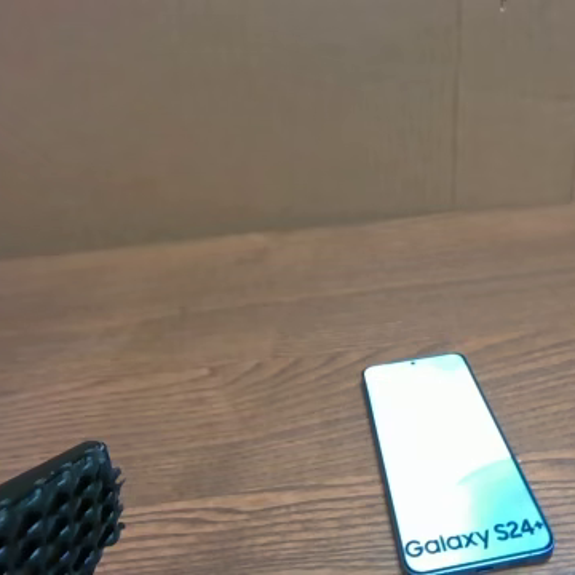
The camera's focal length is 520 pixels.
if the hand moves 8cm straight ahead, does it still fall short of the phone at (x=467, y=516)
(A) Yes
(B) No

A

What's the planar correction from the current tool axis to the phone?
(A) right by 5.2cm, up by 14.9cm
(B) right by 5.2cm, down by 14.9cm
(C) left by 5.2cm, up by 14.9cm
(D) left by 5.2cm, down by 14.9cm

B

